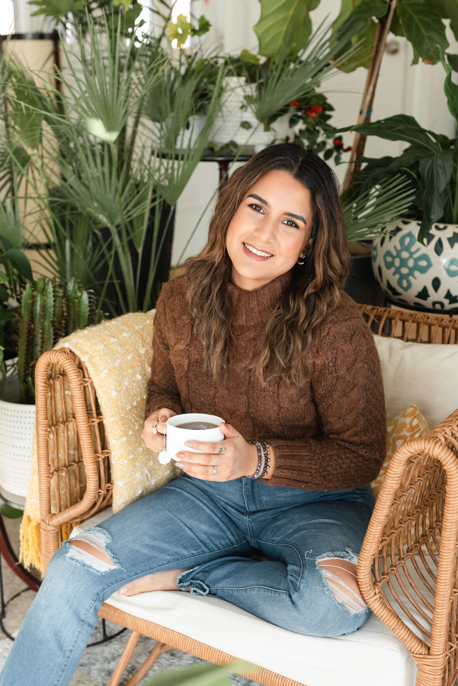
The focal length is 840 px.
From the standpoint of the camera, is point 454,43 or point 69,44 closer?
point 69,44

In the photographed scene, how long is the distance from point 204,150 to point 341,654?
1387mm

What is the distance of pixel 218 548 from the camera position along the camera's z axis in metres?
1.46

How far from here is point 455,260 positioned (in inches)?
82.0

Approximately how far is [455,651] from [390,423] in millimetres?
480

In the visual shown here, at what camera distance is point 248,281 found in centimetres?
154

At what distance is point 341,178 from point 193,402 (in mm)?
3367

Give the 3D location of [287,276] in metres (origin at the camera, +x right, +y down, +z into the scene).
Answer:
(0.11, -0.12, 1.55)

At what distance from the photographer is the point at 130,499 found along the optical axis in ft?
5.02

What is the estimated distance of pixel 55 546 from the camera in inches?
61.3

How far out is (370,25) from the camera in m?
2.45

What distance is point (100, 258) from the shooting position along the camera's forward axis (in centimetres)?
277

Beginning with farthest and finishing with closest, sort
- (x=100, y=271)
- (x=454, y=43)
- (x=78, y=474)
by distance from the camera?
(x=454, y=43) > (x=100, y=271) > (x=78, y=474)

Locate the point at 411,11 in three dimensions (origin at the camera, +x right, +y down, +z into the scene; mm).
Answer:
(468, -846, 2217)

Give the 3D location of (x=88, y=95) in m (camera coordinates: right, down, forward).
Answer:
(-0.28, -0.50, 1.73)

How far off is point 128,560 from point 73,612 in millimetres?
122

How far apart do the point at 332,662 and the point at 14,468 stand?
33.0 inches

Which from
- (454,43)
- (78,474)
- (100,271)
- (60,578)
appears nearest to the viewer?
(60,578)

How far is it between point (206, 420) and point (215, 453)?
0.22ft

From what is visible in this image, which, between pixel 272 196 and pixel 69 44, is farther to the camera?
pixel 69 44

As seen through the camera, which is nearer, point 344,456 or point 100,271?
point 344,456

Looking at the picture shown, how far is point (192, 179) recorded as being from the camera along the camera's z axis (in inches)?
173

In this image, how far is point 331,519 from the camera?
1.40 meters
